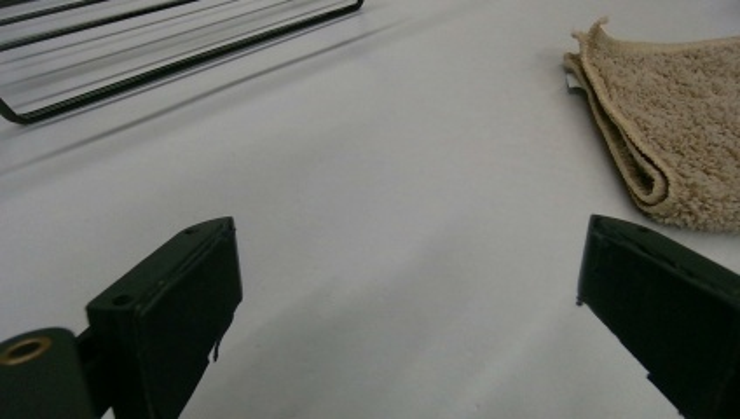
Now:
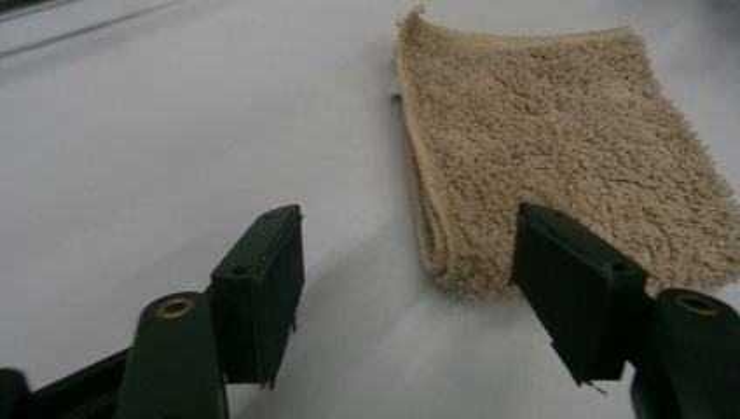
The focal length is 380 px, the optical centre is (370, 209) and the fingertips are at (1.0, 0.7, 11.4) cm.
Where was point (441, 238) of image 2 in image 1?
[658, 174]
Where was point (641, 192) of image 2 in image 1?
out of view
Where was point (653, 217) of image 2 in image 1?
out of view
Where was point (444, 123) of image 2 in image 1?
[628, 102]
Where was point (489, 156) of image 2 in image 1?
[675, 123]
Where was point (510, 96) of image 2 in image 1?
[673, 85]
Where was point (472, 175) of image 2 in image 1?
[667, 135]
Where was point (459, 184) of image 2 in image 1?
[660, 140]
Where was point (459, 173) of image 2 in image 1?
[658, 133]
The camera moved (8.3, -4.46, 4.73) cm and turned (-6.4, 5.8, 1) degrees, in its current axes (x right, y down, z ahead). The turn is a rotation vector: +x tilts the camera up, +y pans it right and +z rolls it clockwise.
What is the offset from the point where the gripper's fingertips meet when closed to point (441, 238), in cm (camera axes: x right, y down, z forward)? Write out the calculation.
Same point in image 1: (658, 174)
Lens distortion: small
Corrected for the turn = (658, 174) rotated by (6.4, -5.8, -1) degrees = (605, 130)
Disparity in x = 605 - 441 = 164 px
Pixels from centre = 605 - 370 = 235 px
Depth = (focal length * move right - pixels from centre * move ahead) / disparity = (380 * 8.3 - 235 * 4.73) / 164 = (3154 - 1111.55) / 164 = 2042.45 / 164 = 12.5 cm
Right of the camera = (x - centre x) * depth / focal length = (441 - 370) * 12.5 / 380 = 2.3 cm
Down from the camera = (y - centre y) * depth / focal length = (238 - 209) * 12.5 / 380 = 1.0 cm
Offset = (right, down, depth) - fingertips = (2.3, 1.0, 12.5) - (1.0, 0.7, 11.4) = (1.3, 0.3, 1.1) cm
Would the fingertips close on that exact spot? maybe
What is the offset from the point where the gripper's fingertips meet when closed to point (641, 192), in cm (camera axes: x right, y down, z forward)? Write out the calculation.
Same point in image 1: out of view, so can't triangulate
Estimated depth ≈ 14.4 cm
Right of the camera = (x - centre x) * depth / focal length = (641 - 370) * 14.4 / 380 = 10.3 cm
Down from the camera = (y - centre y) * depth / focal length = (192 - 209) * 14.4 / 380 = -0.6 cm
Offset = (right, down, depth) - fingertips = (10.3, -0.6, 14.4) - (1.0, 0.7, 11.4) = (9.3, -1.3, 3.0) cm
Would the fingertips close on that exact spot? no
